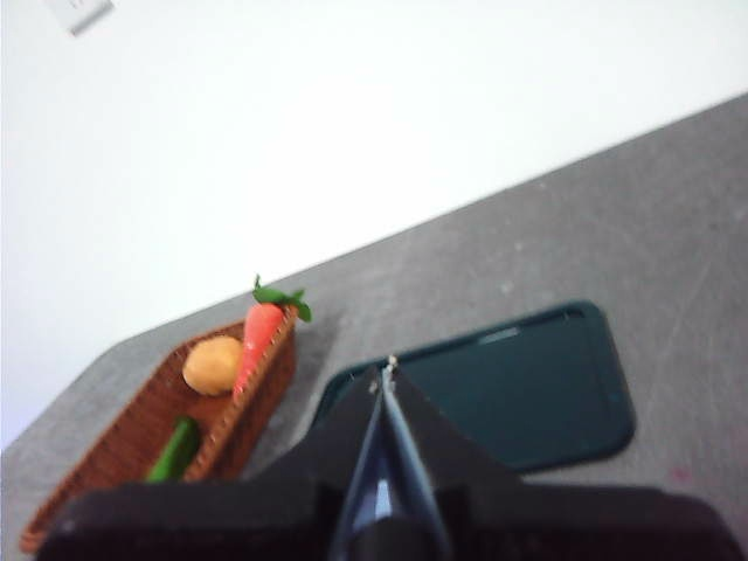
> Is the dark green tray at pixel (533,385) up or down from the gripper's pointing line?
down
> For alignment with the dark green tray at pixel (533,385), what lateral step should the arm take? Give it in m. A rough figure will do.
0.11 m right
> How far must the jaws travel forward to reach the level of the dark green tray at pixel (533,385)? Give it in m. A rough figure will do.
~0.24 m
